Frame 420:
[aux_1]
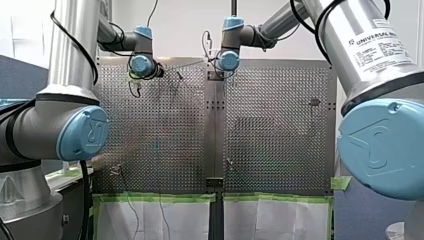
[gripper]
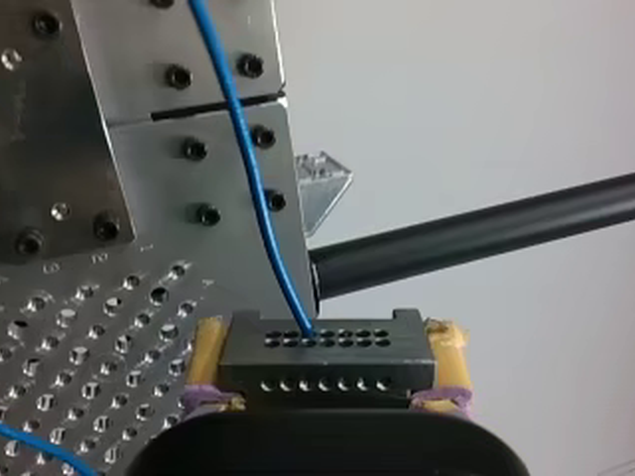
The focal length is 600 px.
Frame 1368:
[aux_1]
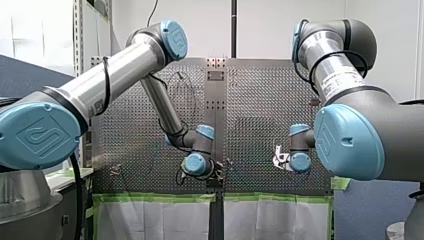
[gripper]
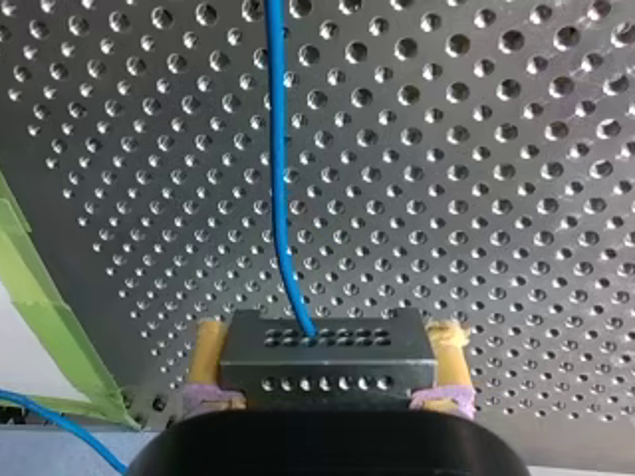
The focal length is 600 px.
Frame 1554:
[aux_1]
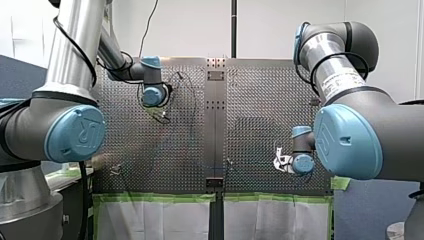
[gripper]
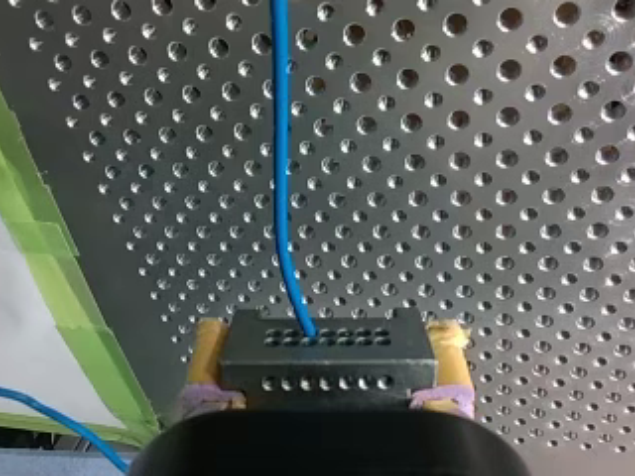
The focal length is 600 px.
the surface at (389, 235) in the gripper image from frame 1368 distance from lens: 306 mm
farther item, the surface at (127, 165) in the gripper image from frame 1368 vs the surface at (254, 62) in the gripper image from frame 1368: the surface at (127, 165) in the gripper image from frame 1368
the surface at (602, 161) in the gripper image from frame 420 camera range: 1118 mm
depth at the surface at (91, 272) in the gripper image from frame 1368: 373 mm
